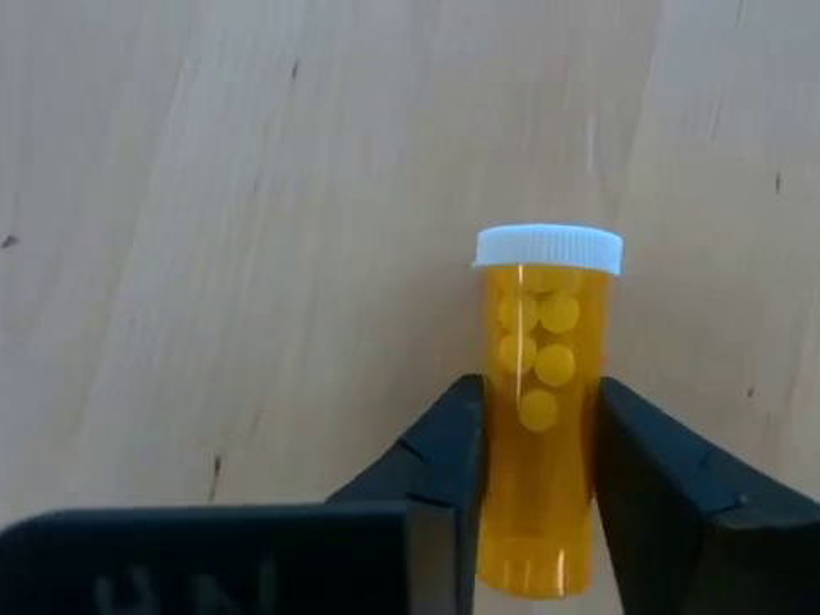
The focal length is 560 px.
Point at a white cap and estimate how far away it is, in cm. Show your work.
Location: (549, 250)
Edges: (476, 243), (621, 251)
Span in the image = sqrt((621 - 476)^2 + (251 - 243)^2) = 145 px
Physical span: about 2.7 cm
Depth = focal length * physical span / span in the image = 560 * 2.7 / 145 = 10.4 cm
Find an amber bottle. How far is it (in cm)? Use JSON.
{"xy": [544, 426], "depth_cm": 9.5}
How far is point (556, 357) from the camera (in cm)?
9.6
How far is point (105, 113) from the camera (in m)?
0.107
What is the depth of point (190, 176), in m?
0.109
